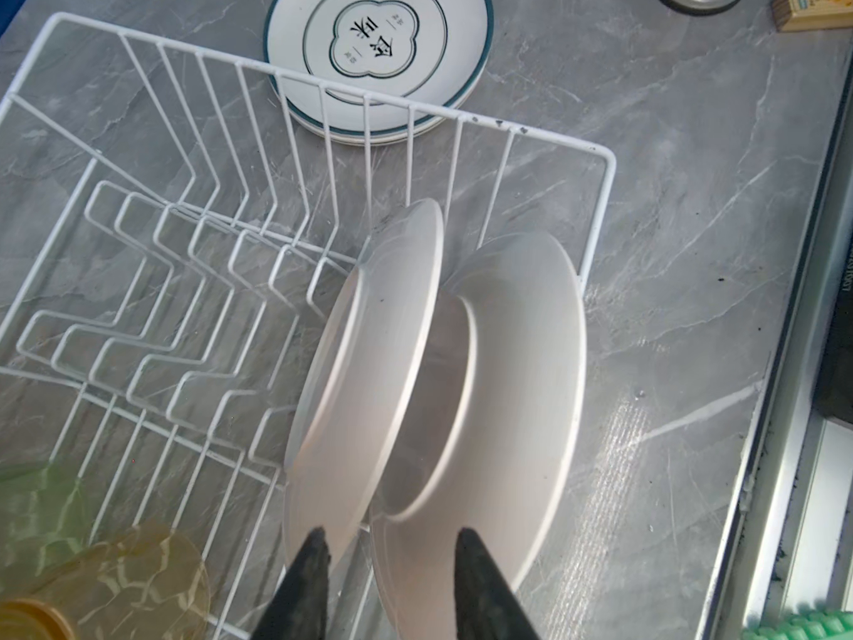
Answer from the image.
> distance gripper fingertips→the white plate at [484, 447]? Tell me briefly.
The white plate at [484, 447] sits 5.9 centimeters from the gripper's fingertips.
